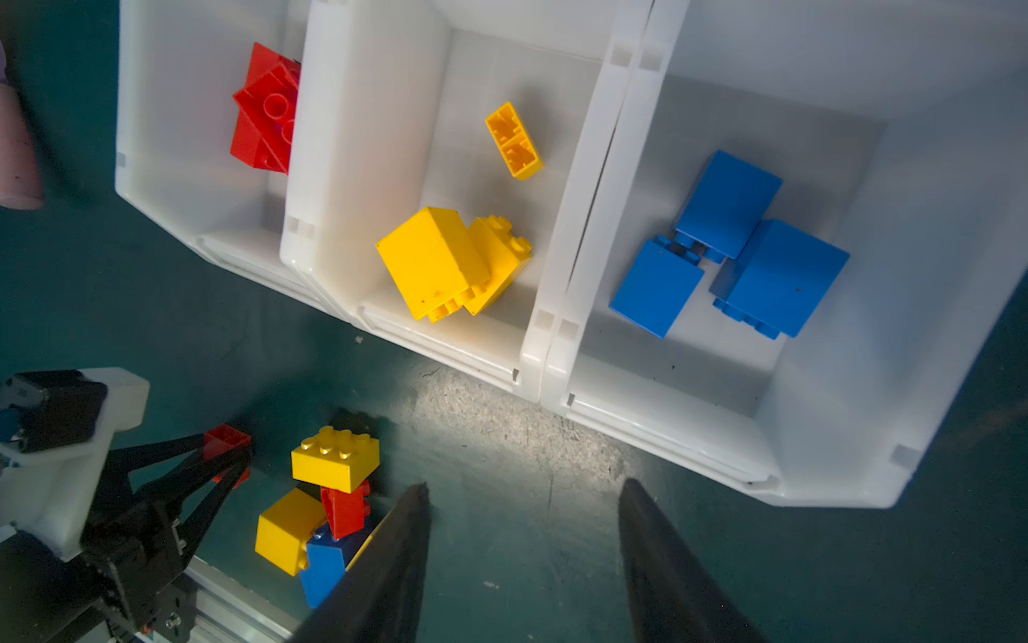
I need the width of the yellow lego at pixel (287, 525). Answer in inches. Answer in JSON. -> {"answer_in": 1.6}
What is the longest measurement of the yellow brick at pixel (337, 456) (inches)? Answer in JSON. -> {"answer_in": 2.2}
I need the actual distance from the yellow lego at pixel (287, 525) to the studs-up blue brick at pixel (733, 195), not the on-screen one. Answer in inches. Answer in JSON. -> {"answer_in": 13.9}
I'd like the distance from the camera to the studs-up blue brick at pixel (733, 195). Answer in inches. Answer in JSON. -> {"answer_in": 6.6}
